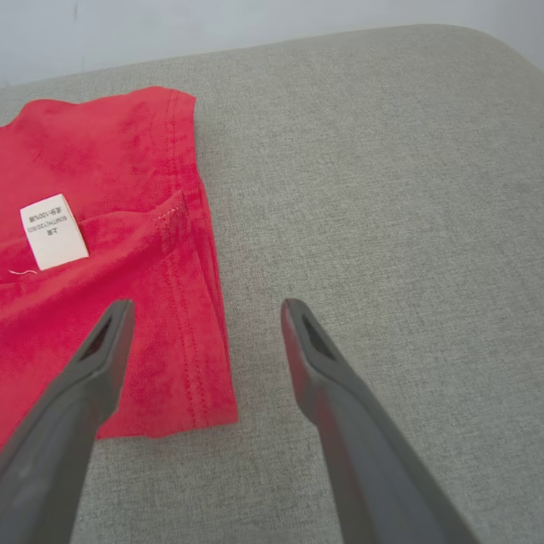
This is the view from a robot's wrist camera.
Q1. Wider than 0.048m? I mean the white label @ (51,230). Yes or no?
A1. No.

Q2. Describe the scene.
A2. A folded red cloth item with a white printed tag lies at the left of a grey, fabric-textured surface with a rounded corner. Two dark gripper fingers reach in from the bottom of the view. A plain pale area is visible beyond the surface.

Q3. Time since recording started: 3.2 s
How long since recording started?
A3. 3.2 s

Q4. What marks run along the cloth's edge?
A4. Lines of stitching

